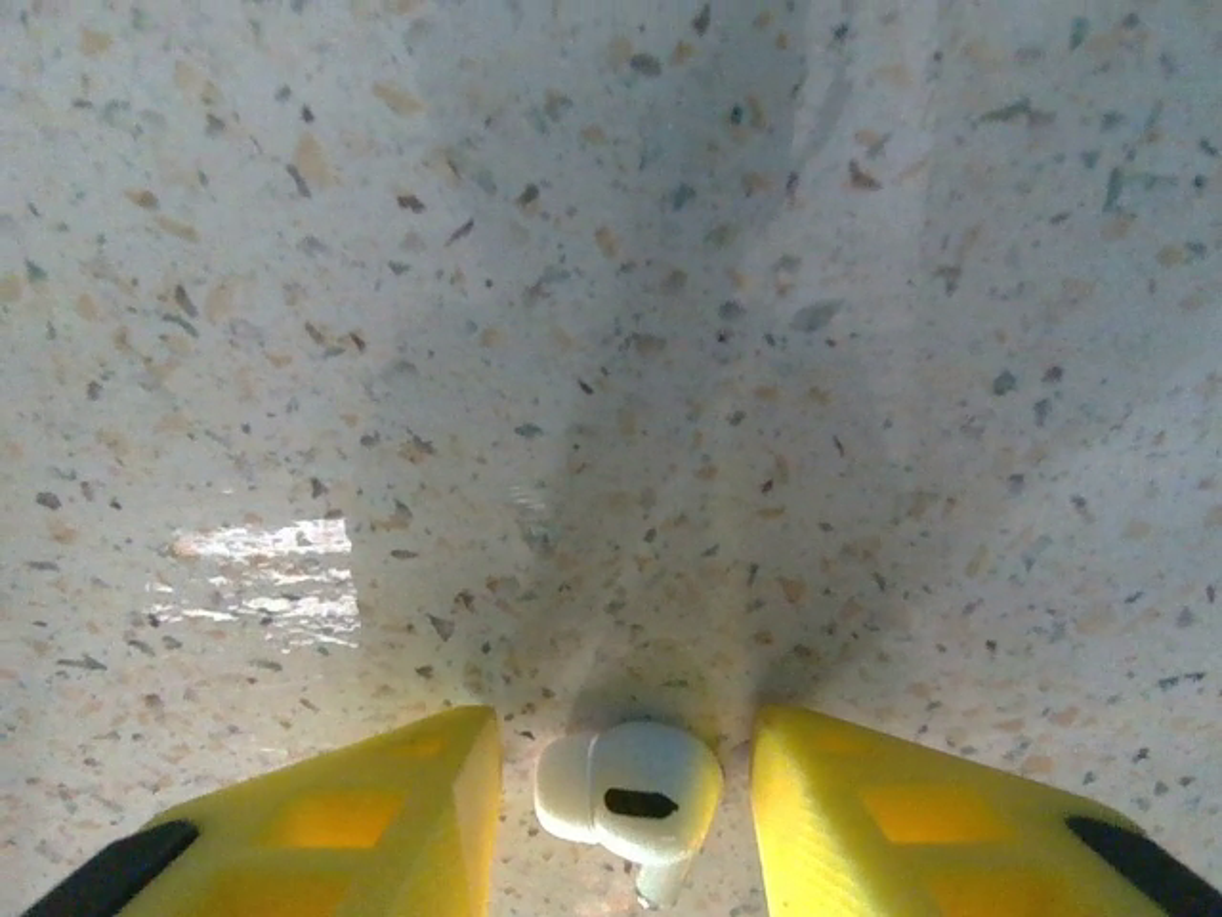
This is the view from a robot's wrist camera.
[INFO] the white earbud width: 0.021 m.
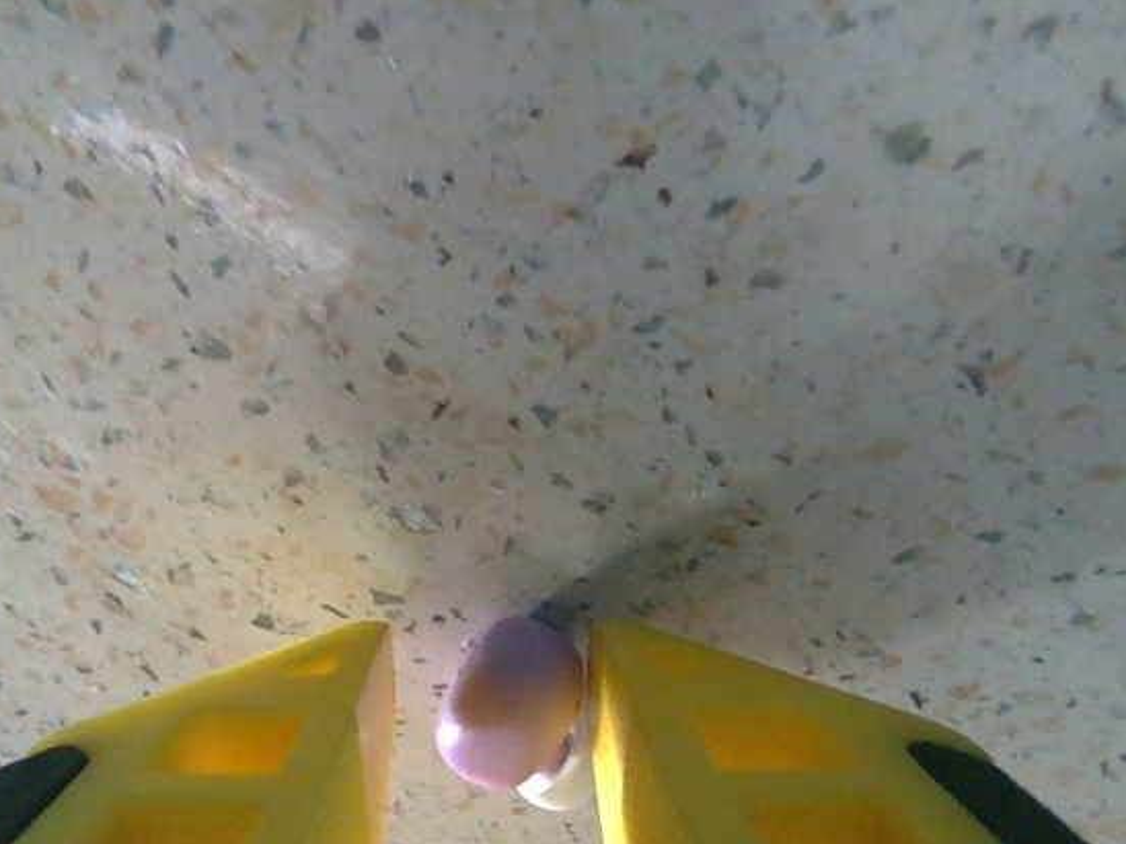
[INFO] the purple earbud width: 0.015 m.
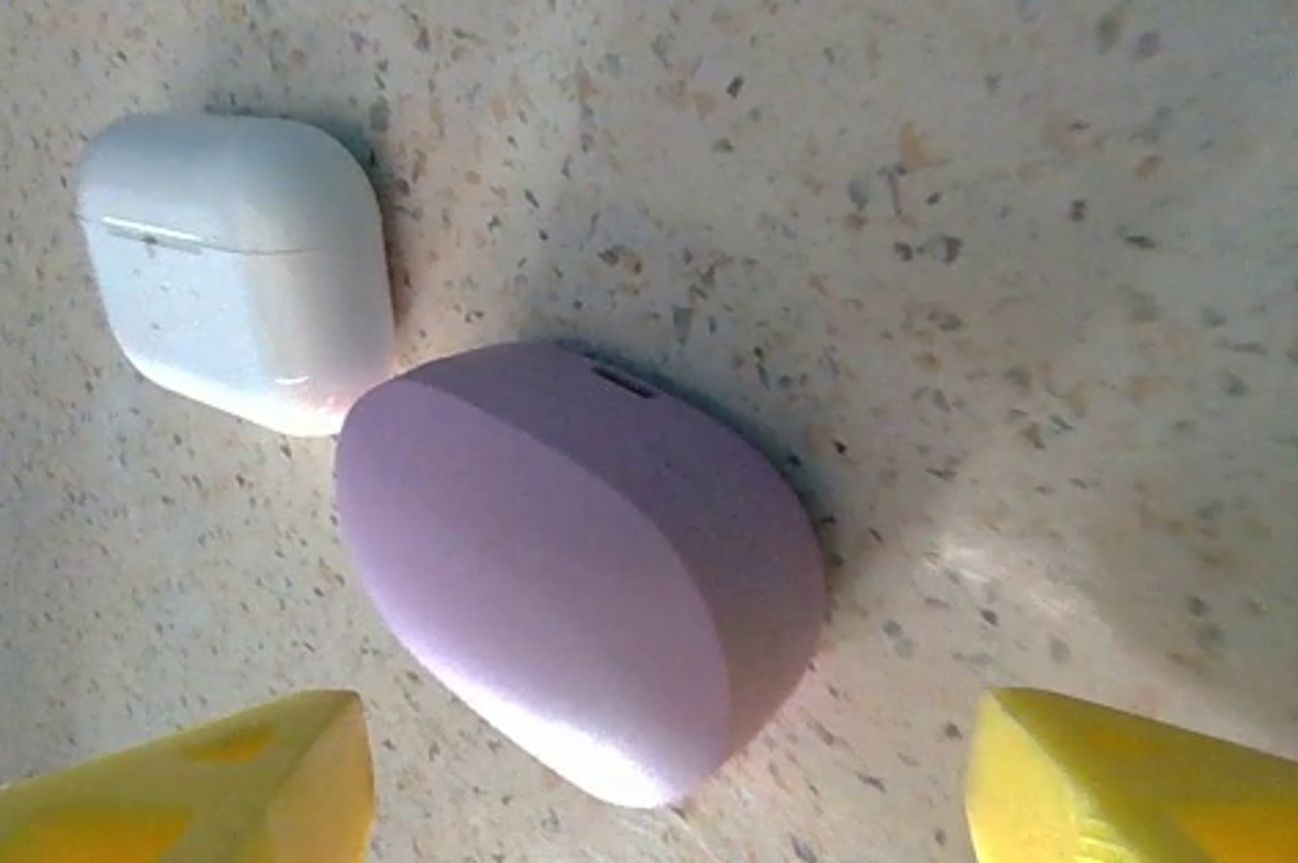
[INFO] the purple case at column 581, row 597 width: 0.055 m.
